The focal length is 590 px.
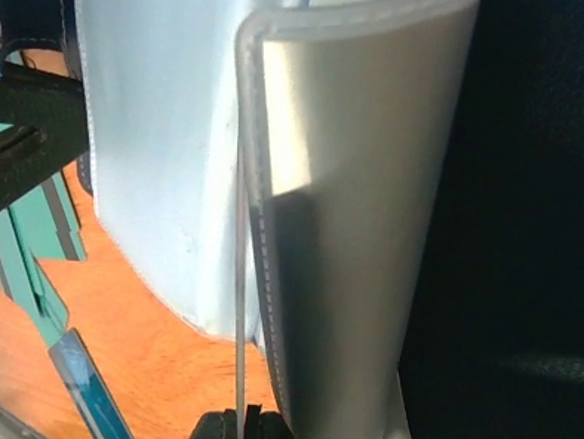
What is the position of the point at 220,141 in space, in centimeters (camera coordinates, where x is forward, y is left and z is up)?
(10.3, 1.3, 1.4)

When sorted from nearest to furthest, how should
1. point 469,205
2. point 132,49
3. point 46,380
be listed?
point 469,205
point 132,49
point 46,380

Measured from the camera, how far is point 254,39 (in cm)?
6.5

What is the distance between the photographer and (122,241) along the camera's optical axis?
0.505ft

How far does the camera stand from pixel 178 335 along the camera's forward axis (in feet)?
0.57

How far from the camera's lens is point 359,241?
7.7 centimetres

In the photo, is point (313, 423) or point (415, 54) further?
point (313, 423)

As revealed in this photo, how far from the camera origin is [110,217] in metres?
0.15

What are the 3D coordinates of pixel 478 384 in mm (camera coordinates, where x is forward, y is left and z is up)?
(100, -31, -28)

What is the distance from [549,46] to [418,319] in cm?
5.0

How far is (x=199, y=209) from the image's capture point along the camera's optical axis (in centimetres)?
11.4

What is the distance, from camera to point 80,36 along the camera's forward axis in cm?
12.9

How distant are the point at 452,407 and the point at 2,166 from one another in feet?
0.38

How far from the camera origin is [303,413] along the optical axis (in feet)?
0.31

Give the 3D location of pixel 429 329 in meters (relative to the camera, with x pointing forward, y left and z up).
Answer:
(0.104, -0.024, -0.019)

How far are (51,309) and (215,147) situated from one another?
18.6 cm

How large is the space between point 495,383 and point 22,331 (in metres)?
0.28

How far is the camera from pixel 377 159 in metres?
0.07

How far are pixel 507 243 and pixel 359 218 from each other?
0.03 metres

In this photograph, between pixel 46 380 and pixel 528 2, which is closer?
pixel 528 2

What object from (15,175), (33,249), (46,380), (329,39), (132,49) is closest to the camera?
(329,39)

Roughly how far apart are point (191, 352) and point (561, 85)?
0.418ft

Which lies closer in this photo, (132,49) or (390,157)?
(390,157)
